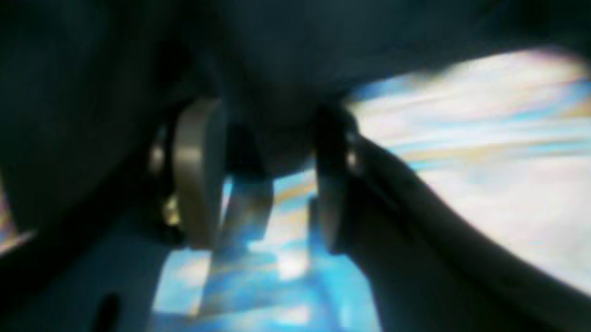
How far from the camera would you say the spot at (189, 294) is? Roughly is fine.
About 15 centimeters from the camera.
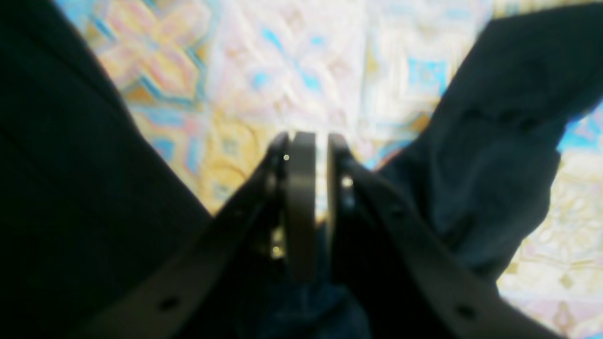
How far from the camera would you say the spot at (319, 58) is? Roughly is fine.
About 23 centimeters from the camera.
